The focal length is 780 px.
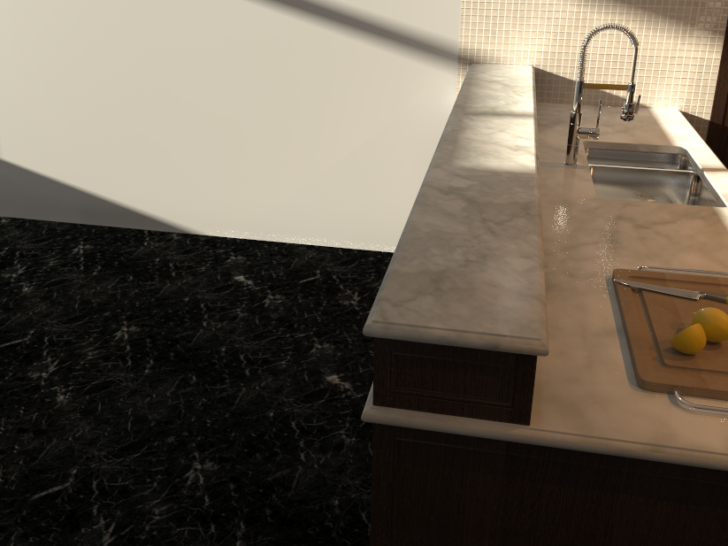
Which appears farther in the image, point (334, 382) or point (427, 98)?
point (427, 98)

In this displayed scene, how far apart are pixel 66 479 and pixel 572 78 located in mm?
2919

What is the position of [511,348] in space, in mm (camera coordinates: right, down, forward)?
(257, 130, 1377)

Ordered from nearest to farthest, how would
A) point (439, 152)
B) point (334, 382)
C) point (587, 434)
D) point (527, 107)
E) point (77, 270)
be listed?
point (587, 434), point (439, 152), point (527, 107), point (334, 382), point (77, 270)

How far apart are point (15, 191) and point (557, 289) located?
3.92m

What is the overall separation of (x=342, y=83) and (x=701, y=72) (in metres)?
1.79

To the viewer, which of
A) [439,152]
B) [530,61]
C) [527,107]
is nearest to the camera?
[439,152]

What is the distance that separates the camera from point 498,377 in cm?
144

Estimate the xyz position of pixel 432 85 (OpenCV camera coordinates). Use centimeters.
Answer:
(36, -98, 404)

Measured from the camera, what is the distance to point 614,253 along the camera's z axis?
2.19 m

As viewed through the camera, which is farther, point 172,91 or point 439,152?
point 172,91

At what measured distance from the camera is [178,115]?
4.39 m

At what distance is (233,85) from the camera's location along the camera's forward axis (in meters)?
4.25

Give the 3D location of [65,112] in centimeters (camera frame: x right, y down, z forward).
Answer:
(-176, -94, 452)

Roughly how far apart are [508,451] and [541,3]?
2.88 metres

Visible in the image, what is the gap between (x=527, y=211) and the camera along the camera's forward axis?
1962 millimetres

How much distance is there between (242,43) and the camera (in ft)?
13.6

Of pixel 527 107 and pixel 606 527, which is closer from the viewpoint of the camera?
pixel 606 527

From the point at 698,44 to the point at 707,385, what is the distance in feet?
8.87

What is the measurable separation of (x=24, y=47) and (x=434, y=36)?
2.38 meters

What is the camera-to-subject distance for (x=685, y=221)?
2432 mm

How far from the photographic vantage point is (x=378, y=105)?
414cm

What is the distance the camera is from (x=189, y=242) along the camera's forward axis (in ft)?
15.0
